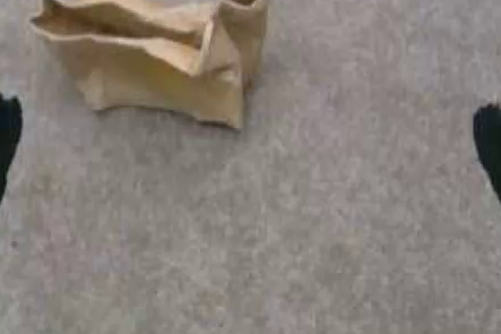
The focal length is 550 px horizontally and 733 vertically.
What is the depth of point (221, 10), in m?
0.390
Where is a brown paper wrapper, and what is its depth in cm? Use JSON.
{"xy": [156, 51], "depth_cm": 38.4}
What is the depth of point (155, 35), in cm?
42.7
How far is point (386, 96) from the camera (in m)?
0.422
